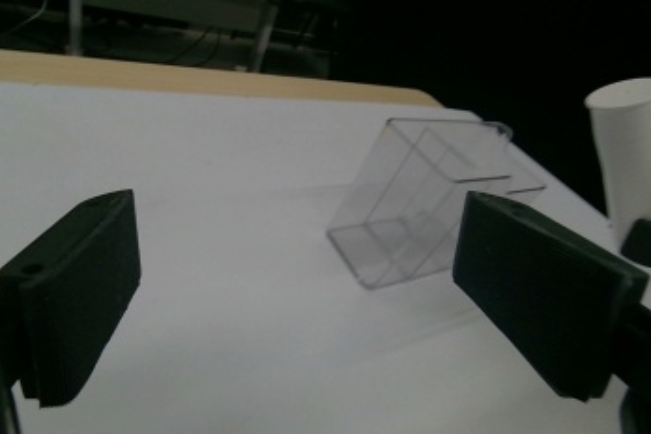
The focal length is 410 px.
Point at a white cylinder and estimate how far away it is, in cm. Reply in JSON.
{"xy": [625, 103], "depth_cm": 17.8}
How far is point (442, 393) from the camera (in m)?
0.243
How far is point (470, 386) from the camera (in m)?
0.253
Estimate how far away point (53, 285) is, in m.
0.065
